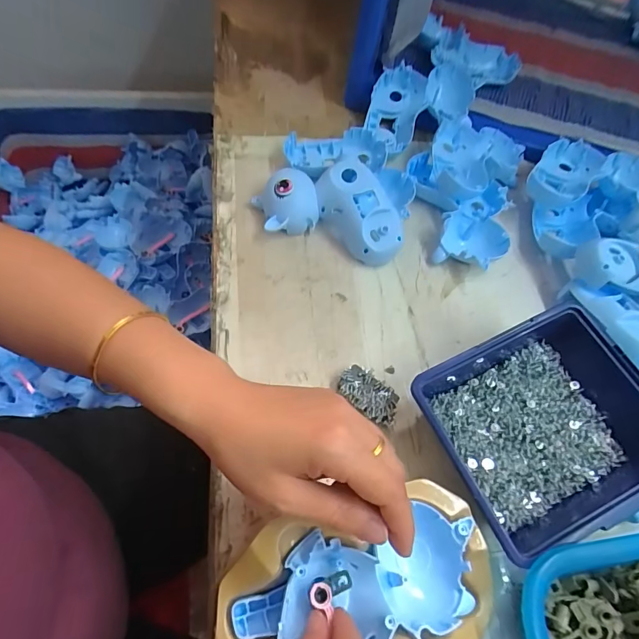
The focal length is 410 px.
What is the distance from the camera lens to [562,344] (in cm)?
36.9

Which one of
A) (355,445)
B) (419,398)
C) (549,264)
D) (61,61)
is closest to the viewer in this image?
(355,445)

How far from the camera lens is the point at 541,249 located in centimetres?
45.4

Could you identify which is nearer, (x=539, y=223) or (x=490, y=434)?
(x=490, y=434)

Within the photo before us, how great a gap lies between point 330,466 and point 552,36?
869 mm

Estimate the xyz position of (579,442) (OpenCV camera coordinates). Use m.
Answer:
(0.213, 0.101, 0.335)

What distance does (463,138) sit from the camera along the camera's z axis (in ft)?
1.678

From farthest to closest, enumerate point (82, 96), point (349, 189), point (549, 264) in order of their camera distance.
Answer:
1. point (82, 96)
2. point (549, 264)
3. point (349, 189)

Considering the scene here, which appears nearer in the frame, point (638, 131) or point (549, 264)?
point (549, 264)

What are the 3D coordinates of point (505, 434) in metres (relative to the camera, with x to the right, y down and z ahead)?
(0.157, 0.097, 0.345)

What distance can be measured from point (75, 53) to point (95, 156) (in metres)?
0.246

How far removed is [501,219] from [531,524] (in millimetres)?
321

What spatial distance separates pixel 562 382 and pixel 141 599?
482 mm

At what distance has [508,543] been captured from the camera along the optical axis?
0.894 feet

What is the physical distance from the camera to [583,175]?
503mm

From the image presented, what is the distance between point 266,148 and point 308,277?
19.4cm

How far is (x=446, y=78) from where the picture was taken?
0.537 metres

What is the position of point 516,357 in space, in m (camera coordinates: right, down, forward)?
(0.174, 0.033, 0.360)

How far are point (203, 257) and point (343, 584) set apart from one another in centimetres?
59.3

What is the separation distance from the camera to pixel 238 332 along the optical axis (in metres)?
0.378

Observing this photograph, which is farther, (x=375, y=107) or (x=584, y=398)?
(x=375, y=107)

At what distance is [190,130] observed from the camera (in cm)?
102.6

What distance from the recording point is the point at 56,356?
0.269 meters
